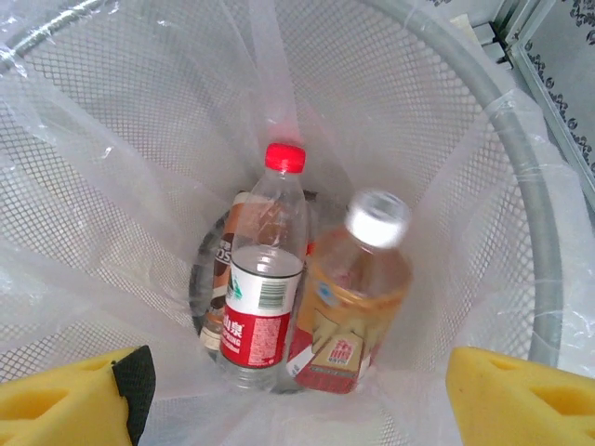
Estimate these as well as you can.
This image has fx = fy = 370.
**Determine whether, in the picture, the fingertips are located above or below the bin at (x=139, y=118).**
In the picture, the fingertips are below the bin at (x=139, y=118).

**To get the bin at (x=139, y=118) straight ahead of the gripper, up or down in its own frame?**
In the gripper frame, pointing straight at the bin at (x=139, y=118) requires the gripper to move up.

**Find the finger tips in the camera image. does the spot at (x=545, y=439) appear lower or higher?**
In the camera image, the spot at (x=545, y=439) appears lower than the finger tips.

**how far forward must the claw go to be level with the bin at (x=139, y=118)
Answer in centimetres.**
16.4 cm ahead.

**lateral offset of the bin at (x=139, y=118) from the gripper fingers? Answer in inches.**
For the bin at (x=139, y=118): 3.8 in to the left.

